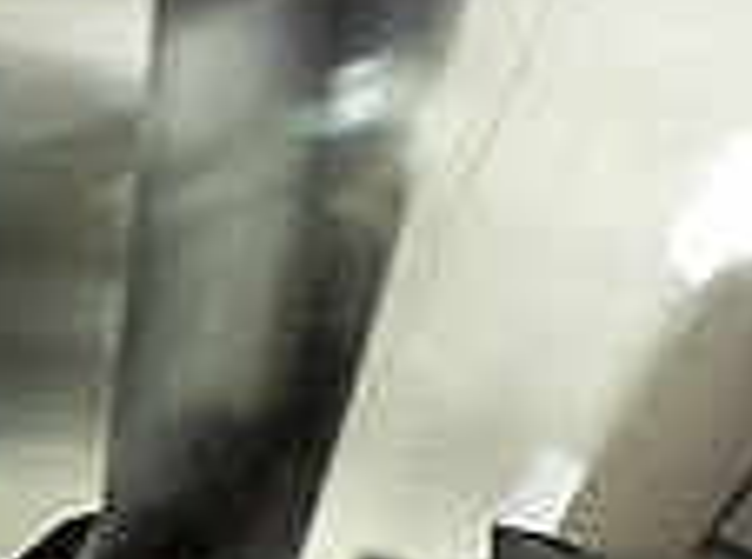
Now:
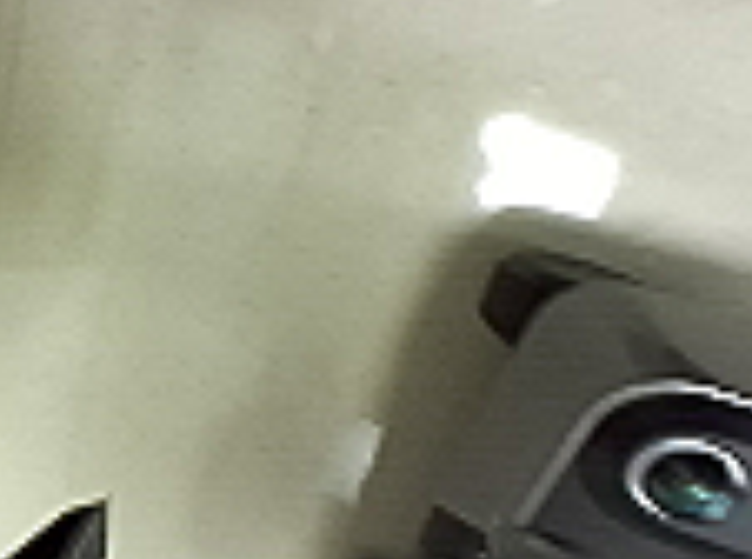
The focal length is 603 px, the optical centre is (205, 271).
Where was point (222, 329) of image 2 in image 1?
[444, 355]
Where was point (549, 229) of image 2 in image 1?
out of view
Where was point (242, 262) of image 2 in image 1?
[473, 298]
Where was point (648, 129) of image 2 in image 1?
out of view
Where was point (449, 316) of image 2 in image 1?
[679, 364]
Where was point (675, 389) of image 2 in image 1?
out of view
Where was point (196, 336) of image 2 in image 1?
[416, 358]
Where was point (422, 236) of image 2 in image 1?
[660, 289]
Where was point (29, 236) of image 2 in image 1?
hidden
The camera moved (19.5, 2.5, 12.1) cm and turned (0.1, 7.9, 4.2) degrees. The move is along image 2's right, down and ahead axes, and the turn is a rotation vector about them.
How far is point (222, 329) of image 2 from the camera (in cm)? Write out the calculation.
In image 1: (444, 355)
Lens distortion: small
Corrected for the turn = (444, 355) rotated by (-0.1, -7.9, -4.2) degrees = (358, 338)
Parallax in x = 358 - 222 = 136 px
Pixels from centre = 358 - 205 = 153 px
Depth = (focal length × move right - pixels from centre × move ahead) / parallax = (603 × 19.5 - 153 × 12.1) / 136 = (11758.5 - 1851.3) / 136 = 9907.2 / 136 = 72.8 cm
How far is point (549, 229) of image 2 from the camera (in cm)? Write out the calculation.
In image 1: out of view, so can't triangulate
Depth ≈ 59.5 cm
